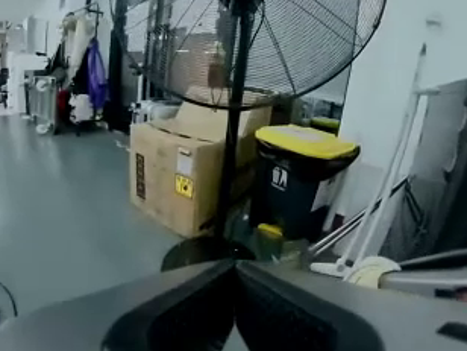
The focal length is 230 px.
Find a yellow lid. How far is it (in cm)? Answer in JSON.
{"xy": [304, 142], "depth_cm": 90.1}
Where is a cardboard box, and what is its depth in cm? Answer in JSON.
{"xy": [176, 155], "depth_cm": 96.6}
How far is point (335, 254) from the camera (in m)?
1.038
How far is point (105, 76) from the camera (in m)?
2.493
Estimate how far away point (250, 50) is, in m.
0.626
